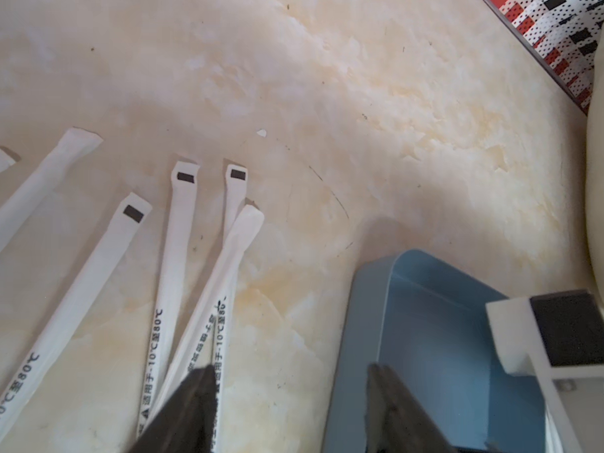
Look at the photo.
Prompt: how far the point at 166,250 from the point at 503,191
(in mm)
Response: Somewhere around 360 mm.

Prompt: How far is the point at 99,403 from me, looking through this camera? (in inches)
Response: Close to 6 in.

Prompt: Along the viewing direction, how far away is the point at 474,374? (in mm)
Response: 303 mm, roughly.

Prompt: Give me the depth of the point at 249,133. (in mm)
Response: Close to 212 mm.

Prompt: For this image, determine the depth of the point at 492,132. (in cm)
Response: That's 39 cm.

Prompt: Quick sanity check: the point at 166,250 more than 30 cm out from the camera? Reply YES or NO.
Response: NO

